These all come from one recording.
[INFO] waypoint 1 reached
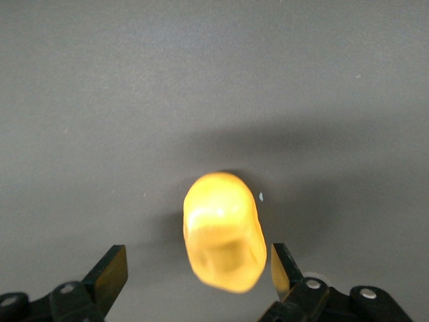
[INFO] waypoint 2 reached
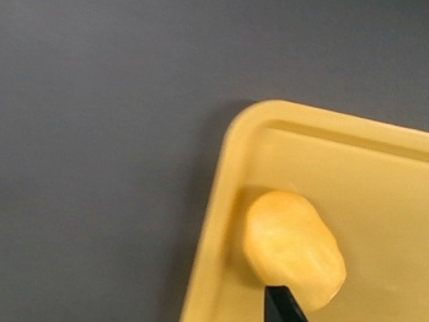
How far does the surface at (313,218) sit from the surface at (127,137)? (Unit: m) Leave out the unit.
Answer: 0.154
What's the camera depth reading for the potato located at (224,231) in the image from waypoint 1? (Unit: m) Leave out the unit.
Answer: 0.167
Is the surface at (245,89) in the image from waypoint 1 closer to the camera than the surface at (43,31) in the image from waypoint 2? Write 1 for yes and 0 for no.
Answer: 1
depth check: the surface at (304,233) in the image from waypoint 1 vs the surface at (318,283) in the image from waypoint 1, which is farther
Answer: surface at (304,233) in the image from waypoint 1
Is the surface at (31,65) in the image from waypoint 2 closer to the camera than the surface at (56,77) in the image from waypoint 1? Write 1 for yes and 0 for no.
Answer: 0
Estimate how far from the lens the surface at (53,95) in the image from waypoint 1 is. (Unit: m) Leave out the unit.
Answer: 0.203
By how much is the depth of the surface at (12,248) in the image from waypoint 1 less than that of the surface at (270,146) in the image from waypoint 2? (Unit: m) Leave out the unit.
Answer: 0.153
